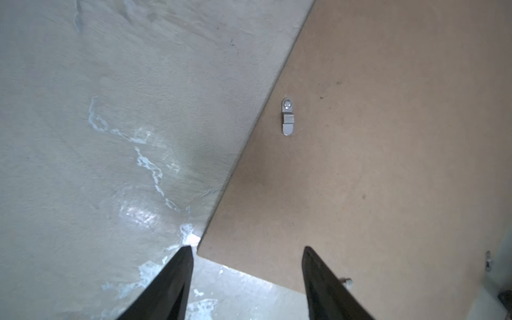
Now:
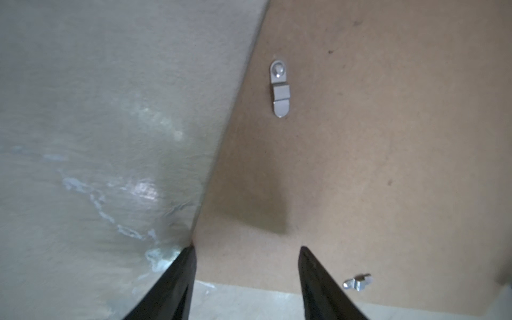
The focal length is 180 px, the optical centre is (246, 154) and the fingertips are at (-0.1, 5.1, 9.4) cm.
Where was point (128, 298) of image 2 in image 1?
[157, 266]
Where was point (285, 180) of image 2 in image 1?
[287, 183]
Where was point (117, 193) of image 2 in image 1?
[171, 173]
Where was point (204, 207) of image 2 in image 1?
[225, 195]
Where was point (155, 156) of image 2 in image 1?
[203, 150]
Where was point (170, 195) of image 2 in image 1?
[207, 181]
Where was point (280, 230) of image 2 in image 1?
[280, 224]
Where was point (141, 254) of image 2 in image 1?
[177, 226]
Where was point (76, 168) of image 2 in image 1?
[149, 150]
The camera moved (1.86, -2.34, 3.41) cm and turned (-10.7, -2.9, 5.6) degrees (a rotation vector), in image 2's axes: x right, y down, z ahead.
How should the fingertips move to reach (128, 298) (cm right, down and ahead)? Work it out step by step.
Same point in image 1: (157, 266)
Lens distortion: small
Corrected for the turn = (157, 266) rotated by (10.7, 2.9, -5.6) degrees = (184, 229)
Shift in y = 229 - 298 = -69 px
Pixels from centre = 229 - 154 = 75 px
Depth = (focal length × move down - pixels from centre × move ahead) / shift = (180 × (-2.34) - 75 × 3.41) / (-69) = (-421.2 - 255.75) / (-69) = -676.95 / (-69) = 9.8 cm
Right of the camera ≈ -6.4 cm
Down from the camera ≈ 7.4 cm
Offset = (right, down, depth) - fingertips = (-6.4, 7.4, 9.8) - (-0.1, 5.1, 9.4) = (-6.3, 2.3, 0.4) cm
Is that point where the fingertips would close? no
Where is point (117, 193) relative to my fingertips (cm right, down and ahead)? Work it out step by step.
Same point in image 1: (171, 173)
Lens distortion: small
Corrected for the turn = (171, 173) rotated by (10.7, 2.9, -5.6) degrees = (182, 146)
Shift in x = 182 - 117 = 65 px
Pixels from centre = 182 - 246 = -64 px
Depth = (focal length × move right - pixels from centre × move ahead) / shift = (180 × 1.86 - (-64) × 3.41) / 65 = (334.8 - (-218.24)) / 65 = 553.04 / 65 = 8.5 cm
Right of the camera = (x - centre x) × depth / focal length = (117 - 246) × 8.5 / 180 = -6.1 cm
Down from the camera = (y - centre y) × depth / focal length = (193 - 154) × 8.5 / 180 = 1.8 cm
Offset = (right, down, depth) - fingertips = (-6.1, 1.8, 8.5) - (-0.1, 5.1, 9.4) = (-6.0, -3.3, -0.9) cm
Is that point where the fingertips would close? no
